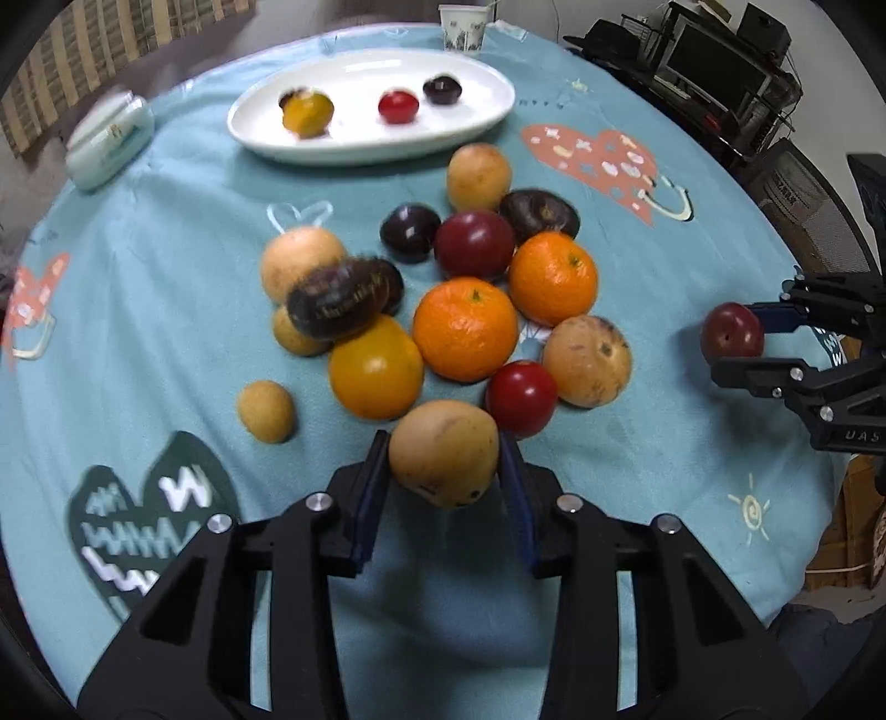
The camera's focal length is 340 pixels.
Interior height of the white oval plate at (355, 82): 3 centimetres
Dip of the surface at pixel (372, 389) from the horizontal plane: 34 deg
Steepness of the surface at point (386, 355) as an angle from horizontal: 16 deg
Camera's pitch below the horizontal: 66 deg
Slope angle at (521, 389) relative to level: 13 deg
